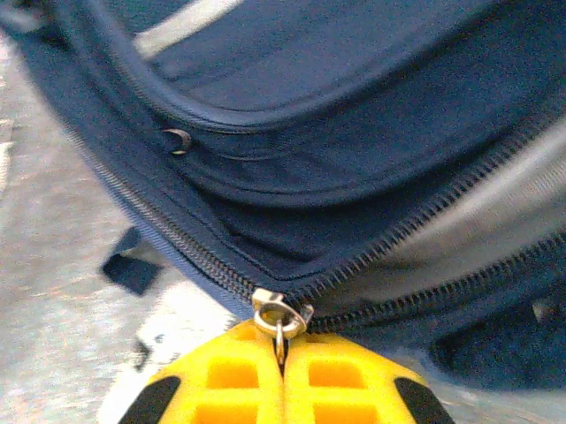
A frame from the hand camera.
Q: I want the one farther from the camera, the spot at pixel x=539, y=407 or the spot at pixel x=73, y=337.
A: spot at pixel x=73, y=337
Q: Give me the range from the camera to the spot at pixel x=13, y=284. In inches, please. Leave out the unit.
A: 12.5
Q: Find the depth of the spot at pixel x=502, y=397. In inches, please. Leave out the unit.
A: 5.9
